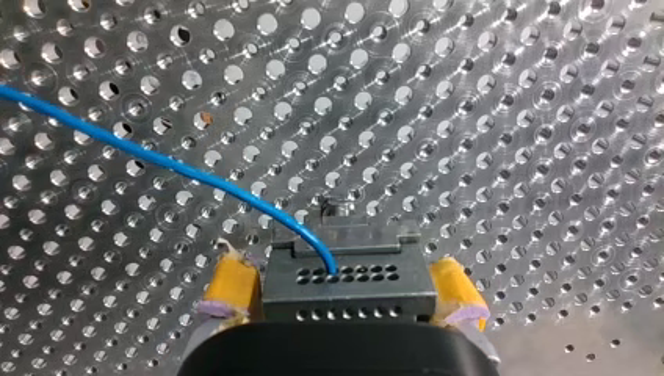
Which of the two, the dark grey connector near (368, 292) or point (406, 69), is further from the camera?
a. the dark grey connector near (368, 292)
b. point (406, 69)
Answer: b
Point (243, 226) and point (169, 57): which of them is farther from the lens?
a. point (243, 226)
b. point (169, 57)
Answer: a
So how far away from us is point (38, 218) in this picture?
a. 25 centimeters
b. 12 centimeters
Answer: a
Depth to point (464, 213), please.
a. 17 centimeters
b. 26 centimeters
c. 41 centimeters
Answer: b
Camera-to-point (616, 273) range?
a. 15 centimeters
b. 102 centimeters
c. 54 centimeters
d. 28 centimeters
Answer: d
Can you tell how far point (292, 102) is from the camera?
a. 64 centimeters
b. 23 centimeters
c. 14 centimeters
d. 39 centimeters
Answer: b
